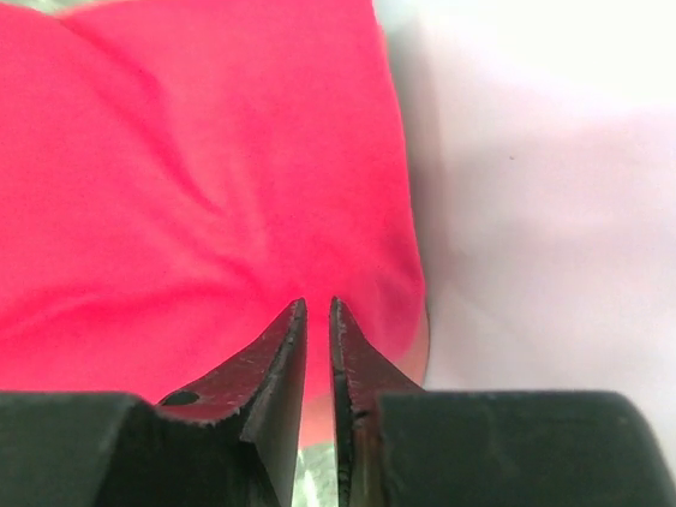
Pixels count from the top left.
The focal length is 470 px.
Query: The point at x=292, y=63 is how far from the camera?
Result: ~196 millimeters
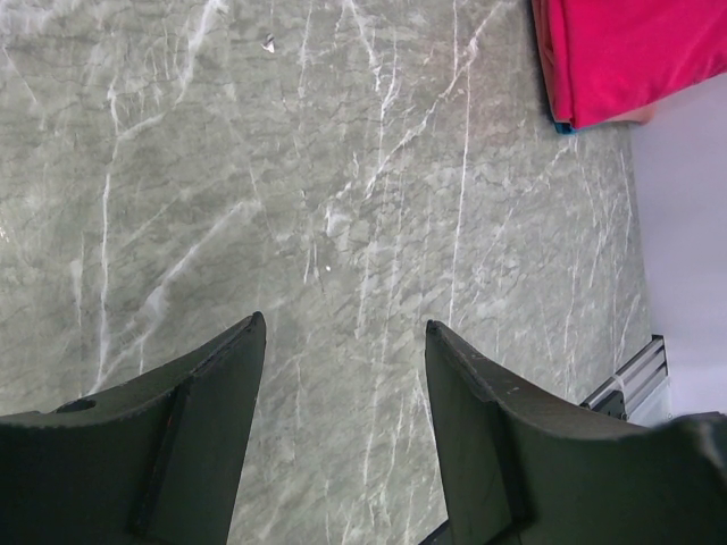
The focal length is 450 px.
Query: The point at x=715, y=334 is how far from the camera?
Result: ~685 millimeters
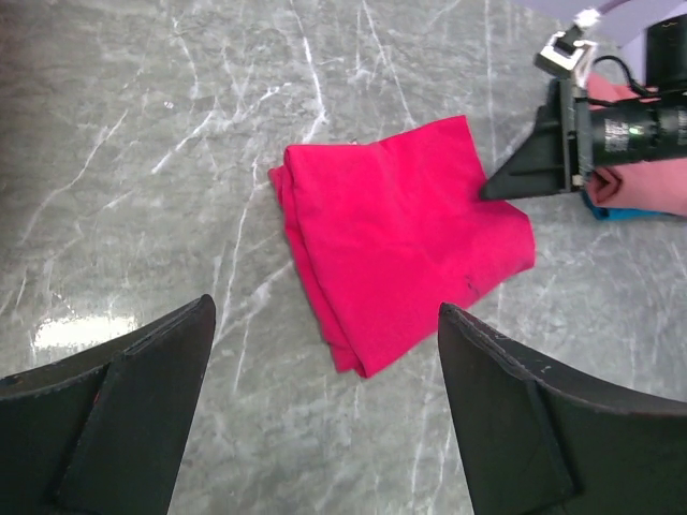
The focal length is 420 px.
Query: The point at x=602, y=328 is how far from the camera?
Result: ~526 millimeters
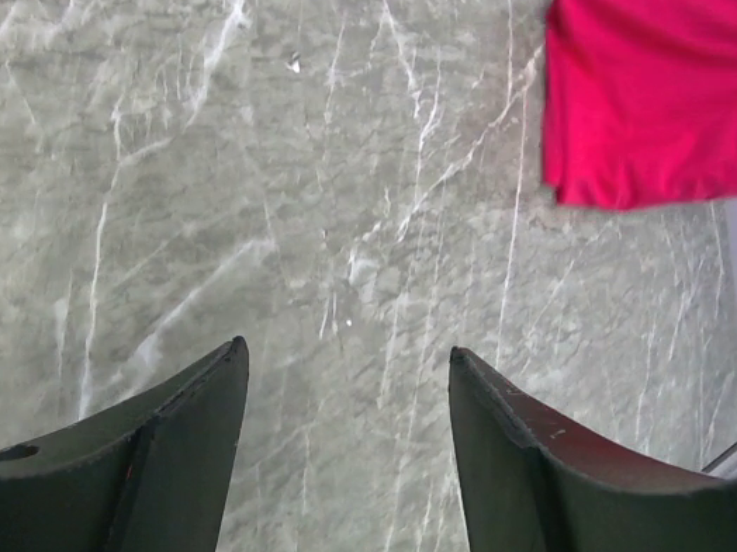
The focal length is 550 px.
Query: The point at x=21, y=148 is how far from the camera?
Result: ~246 millimeters
